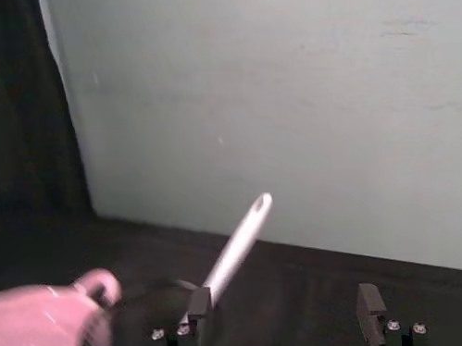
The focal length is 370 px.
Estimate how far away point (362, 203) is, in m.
0.770
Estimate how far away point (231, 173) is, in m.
0.840
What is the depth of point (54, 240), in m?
0.527
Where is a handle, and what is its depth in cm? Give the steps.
Position in the image: (98, 282)
Opposite edges: (93, 297), (107, 270)
Size in the image = √((107 − 93)² + (297 − 270)²) = 30 px
Physical size ≈ 2.7 cm
Depth = focal length × physical size / size in the image = 370 × 2.7 / 30 = 33.3 cm
